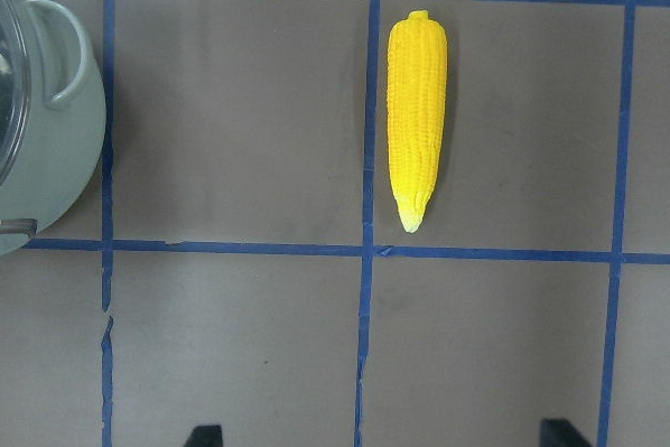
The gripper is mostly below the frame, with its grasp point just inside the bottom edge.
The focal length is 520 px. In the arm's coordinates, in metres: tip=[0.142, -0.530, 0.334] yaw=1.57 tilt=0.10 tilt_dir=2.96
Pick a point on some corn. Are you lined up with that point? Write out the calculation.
Corn: at (418, 38)
Going straight down, the gripper lands at: (349, 304)
Error right in the picture: about 0.060 m
Error up in the picture: about 0.229 m
Picture right, in the arm's axes = (cos(yaw), sin(yaw)) = (cos(1.57), sin(1.57)) = (0.001, 1.000)
Picture up, in the arm's axes = (-sin(yaw), cos(yaw)) = (-1.000, 0.001)
Move = error right * picture right + error up * picture up = 0.060 * (0.001, 1.000) + 0.229 * (-1.000, 0.001) = (-0.229, 0.060) m
Goal = tip + move = (0.142, -0.530) + (-0.229, 0.060) = (-0.087, -0.470) m
Length of the move = sqrt((-0.229)^2 + 0.060^2) = 0.237 m
Lined up (within 0.02 m)? 0.237 >= 0.02, so no
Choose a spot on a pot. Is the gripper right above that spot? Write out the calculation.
Pot: at (42, 102)
Going straight down, the gripper lands at: (349, 304)
Error right in the picture: about -0.212 m
Error up in the picture: about 0.160 m
Picture right, in the arm's axes = (cos(yaw), sin(yaw)) = (cos(1.57), sin(1.57)) = (0.001, 1.000)
Picture up, in the arm's axes = (-sin(yaw), cos(yaw)) = (-1.000, 0.001)
Move = error right * picture right + error up * picture up = -0.212 * (0.001, 1.000) + 0.160 * (-1.000, 0.001) = (-0.160, -0.212) m
Goal = tip + move = (0.142, -0.530) + (-0.160, -0.212) = (-0.018, -0.742) m
Length of the move = sqrt((-0.160)^2 + (-0.212)^2) = 0.266 m
Lined up (within 0.02 m)? 0.266 >= 0.02, so no
